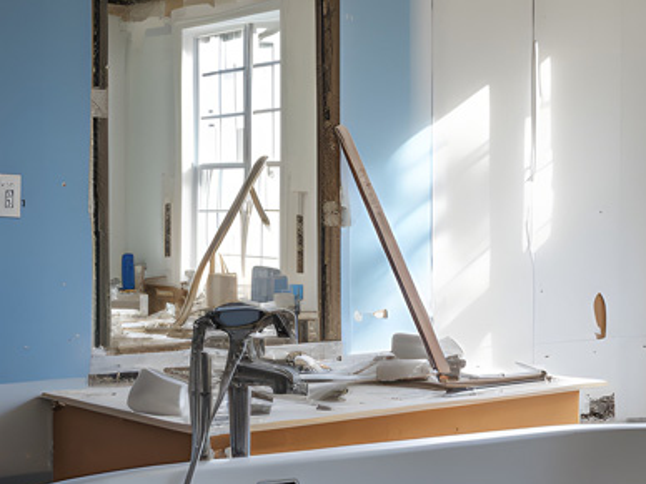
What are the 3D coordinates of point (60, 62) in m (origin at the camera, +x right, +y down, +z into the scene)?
(-0.71, -0.49, 3.52)

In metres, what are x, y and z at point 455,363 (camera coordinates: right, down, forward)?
(0.40, 0.37, 3.64)

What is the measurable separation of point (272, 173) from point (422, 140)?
59 centimetres

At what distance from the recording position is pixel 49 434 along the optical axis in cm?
348

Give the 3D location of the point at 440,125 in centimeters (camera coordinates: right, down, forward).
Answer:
(41, -40, 427)

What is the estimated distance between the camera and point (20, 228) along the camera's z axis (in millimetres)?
3451

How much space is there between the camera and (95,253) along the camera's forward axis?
3.56 meters

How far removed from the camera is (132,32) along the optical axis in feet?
12.0

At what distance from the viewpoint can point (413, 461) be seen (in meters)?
2.71

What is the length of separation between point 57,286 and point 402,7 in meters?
1.52

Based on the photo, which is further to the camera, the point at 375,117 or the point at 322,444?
the point at 375,117

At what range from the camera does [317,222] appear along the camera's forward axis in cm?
401

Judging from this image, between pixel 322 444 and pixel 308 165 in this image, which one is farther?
pixel 308 165

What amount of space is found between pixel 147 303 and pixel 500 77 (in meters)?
1.60

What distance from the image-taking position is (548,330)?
4565 mm

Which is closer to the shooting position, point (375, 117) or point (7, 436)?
point (7, 436)

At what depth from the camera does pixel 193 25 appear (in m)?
3.75

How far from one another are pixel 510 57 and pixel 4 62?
1.86 metres

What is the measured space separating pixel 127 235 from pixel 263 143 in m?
0.55

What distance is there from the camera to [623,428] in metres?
2.92

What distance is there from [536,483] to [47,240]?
4.99 ft
